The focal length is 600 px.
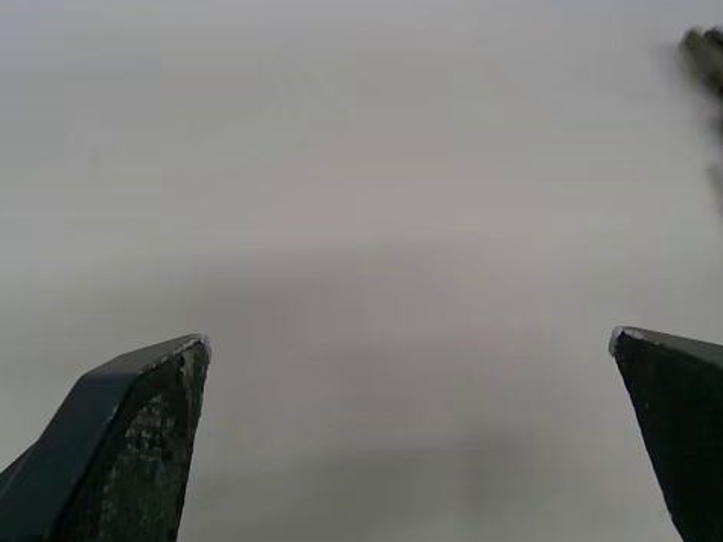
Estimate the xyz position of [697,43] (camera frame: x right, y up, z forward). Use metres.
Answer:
(0.144, 0.098, 0.258)

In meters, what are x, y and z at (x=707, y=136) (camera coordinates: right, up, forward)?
(0.129, 0.050, 0.225)

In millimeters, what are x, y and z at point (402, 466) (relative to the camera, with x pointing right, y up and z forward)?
(8, -39, 117)

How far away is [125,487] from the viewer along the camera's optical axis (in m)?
0.067

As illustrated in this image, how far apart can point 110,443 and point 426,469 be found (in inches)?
2.75

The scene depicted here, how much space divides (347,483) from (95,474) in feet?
0.197

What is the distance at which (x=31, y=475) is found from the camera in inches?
2.32

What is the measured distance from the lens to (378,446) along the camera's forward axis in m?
0.118

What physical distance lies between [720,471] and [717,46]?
0.795 ft

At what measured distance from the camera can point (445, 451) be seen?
119mm

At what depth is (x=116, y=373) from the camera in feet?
0.243

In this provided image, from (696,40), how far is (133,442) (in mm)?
283

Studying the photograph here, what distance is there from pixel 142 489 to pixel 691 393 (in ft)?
0.237

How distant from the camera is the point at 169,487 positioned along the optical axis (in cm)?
8.1

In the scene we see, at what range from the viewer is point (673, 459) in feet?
0.278

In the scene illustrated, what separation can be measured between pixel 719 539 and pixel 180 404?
0.074 metres

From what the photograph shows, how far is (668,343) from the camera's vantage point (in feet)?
0.288

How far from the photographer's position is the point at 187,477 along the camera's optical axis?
0.293 ft
